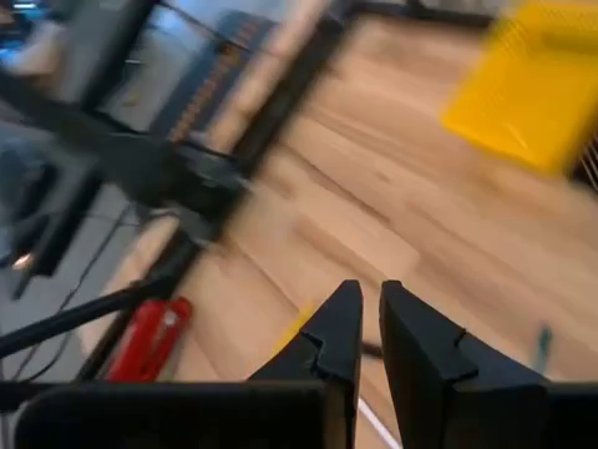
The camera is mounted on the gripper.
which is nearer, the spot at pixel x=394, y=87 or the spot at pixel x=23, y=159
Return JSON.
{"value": "spot at pixel x=394, y=87"}
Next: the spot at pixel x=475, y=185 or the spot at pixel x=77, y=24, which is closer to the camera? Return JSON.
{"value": "spot at pixel x=475, y=185"}
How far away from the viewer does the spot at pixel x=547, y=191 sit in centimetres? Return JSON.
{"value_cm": 35.0}
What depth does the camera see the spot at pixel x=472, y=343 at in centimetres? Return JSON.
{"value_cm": 6.8}
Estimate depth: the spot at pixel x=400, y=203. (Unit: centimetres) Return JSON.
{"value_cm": 44.5}
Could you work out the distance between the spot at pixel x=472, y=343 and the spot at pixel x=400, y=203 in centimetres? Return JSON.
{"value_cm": 38.8}
